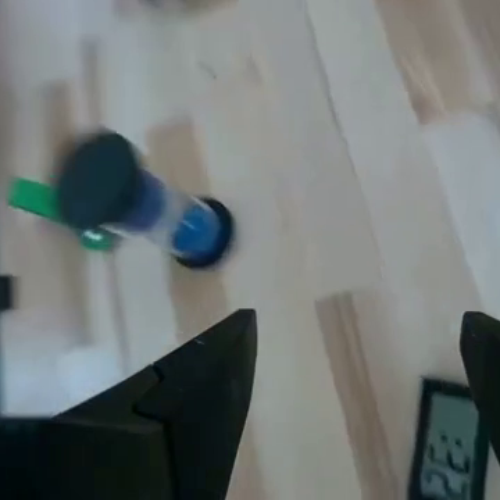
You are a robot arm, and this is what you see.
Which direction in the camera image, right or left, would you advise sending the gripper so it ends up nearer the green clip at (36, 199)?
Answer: left
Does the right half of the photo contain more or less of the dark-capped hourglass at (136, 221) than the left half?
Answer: less
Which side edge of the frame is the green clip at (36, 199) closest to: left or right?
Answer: left
